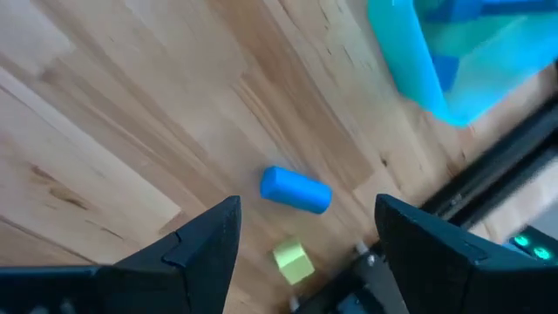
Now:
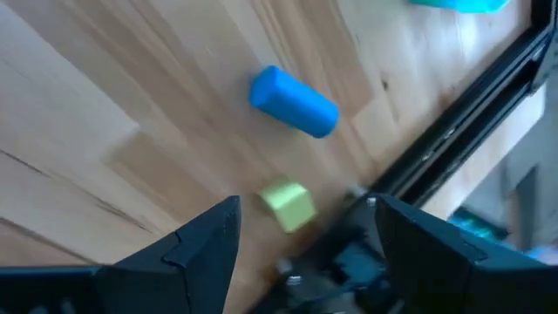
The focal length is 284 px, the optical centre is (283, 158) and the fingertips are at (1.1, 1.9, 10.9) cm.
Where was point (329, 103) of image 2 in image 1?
[325, 187]
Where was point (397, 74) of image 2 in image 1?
[397, 152]
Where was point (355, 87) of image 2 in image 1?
[354, 167]
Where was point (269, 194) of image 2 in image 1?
[278, 254]
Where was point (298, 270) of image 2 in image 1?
[304, 311]
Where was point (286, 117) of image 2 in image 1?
[289, 202]
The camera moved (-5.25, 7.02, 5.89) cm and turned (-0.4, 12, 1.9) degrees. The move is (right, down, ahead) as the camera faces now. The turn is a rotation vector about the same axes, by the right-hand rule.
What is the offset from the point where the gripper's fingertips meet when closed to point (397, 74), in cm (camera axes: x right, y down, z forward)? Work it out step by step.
Same point in image 1: (397, 152)
Lens distortion: small
With the camera's turn undone = (397, 152) rotated by (0.4, -12, -1.9) degrees = (332, 148)
Disparity in y = 148 − 74 = 74 px
Pixels from centre = 148 − 158 = -10 px
Depth = (focal length × move down − pixels from centre × move ahead) / disparity = (284 × 7.02 − (-10) × 5.89) / 74 = (1993.68 − (-58.9)) / 74 = 2052.58 / 74 = 27.7 cm
Right of the camera = (x − centre x) × depth / focal length = (397 − 283) × 27.7 / 284 = 11.1 cm
Down from the camera = (y − centre y) × depth / focal length = (74 − 158) × 27.7 / 284 = -8.2 cm
Offset = (right, down, depth) − fingertips = (11.1, -8.2, 27.7) − (1.1, 1.9, 10.9) = (10.0, -10.1, 16.8) cm
Between the fingers? no
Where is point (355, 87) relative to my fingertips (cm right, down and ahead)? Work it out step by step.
Same point in image 1: (354, 167)
Lens distortion: small
With the camera's turn undone = (354, 167) rotated by (0.4, -12, -1.9) degrees = (293, 163)
Disparity in y = 163 − 87 = 76 px
Pixels from centre = 163 − 158 = 5 px
Depth = (focal length × move down − pixels from centre × move ahead) / disparity = (284 × 7.02 − 5 × 5.89) / 76 = (1993.68 − 29.45) / 76 = 1964.23 / 76 = 25.8 cm
Right of the camera = (x − centre x) × depth / focal length = (355 − 283) × 25.8 / 284 = 6.5 cm
Down from the camera = (y − centre y) × depth / focal length = (87 − 158) × 25.8 / 284 = -6.5 cm
Offset = (right, down, depth) − fingertips = (6.5, -6.5, 25.8) − (1.1, 1.9, 10.9) = (5.4, -8.4, 14.9) cm
Between the fingers? no
